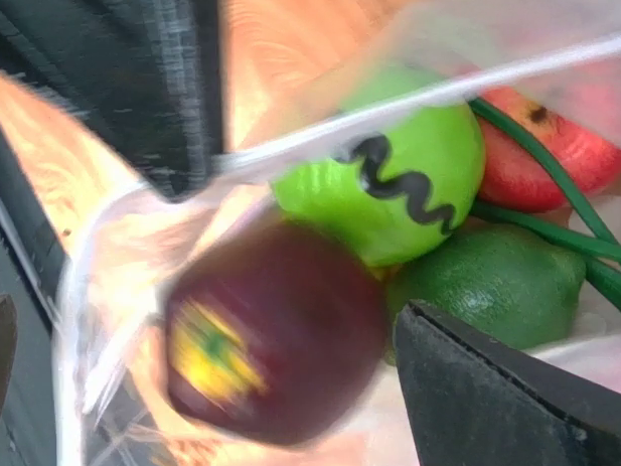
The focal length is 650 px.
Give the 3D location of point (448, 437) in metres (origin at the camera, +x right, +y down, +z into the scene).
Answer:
(0.024, 0.036, 0.121)

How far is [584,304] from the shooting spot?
311 millimetres

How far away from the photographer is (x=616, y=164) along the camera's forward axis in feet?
0.963

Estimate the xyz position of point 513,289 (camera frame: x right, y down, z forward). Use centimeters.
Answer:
(7.7, 2.2, 26.7)

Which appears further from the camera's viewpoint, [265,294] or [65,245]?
[65,245]

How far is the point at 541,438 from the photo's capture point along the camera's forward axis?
0.291 ft

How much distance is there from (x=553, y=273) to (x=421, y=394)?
6.24 inches

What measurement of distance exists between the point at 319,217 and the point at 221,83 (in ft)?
0.415

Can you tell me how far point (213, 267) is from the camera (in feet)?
0.695

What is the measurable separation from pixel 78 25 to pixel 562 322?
0.234 meters

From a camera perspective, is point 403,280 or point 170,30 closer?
point 170,30

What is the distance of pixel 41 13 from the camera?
104 millimetres

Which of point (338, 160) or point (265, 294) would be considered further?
point (338, 160)

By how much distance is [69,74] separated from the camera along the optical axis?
111 millimetres

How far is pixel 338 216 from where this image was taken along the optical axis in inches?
9.42

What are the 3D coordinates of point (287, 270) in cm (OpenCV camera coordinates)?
(-0.8, 1.2, 21.3)

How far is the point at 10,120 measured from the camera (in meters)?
0.403

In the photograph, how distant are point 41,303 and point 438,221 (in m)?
0.281

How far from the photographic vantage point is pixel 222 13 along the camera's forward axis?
110 mm

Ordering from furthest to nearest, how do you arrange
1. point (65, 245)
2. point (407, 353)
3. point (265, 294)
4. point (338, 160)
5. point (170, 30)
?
point (65, 245) → point (338, 160) → point (265, 294) → point (407, 353) → point (170, 30)

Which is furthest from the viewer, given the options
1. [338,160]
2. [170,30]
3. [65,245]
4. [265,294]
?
[65,245]

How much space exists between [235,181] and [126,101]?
0.101 feet
